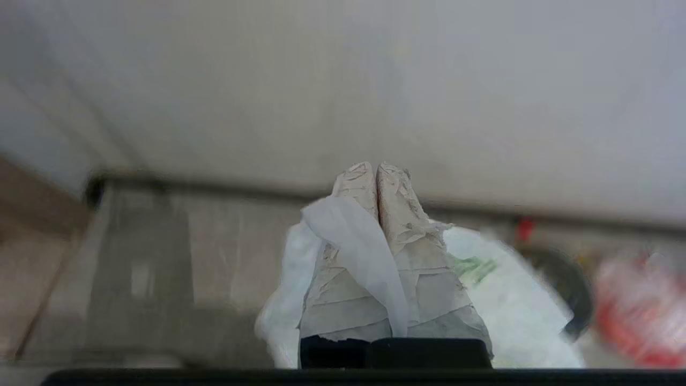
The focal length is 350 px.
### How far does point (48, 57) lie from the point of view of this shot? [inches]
About 18.7 in from the camera.

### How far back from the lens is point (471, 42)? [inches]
It's roughly 15.1 in from the lens.

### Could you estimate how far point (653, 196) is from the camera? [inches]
It's about 25.4 in away.

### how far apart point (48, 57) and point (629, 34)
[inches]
approx 28.5 in

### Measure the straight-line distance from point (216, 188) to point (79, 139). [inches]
My estimate is 11.0 in.

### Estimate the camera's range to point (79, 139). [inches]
Roughly 26.4 in.

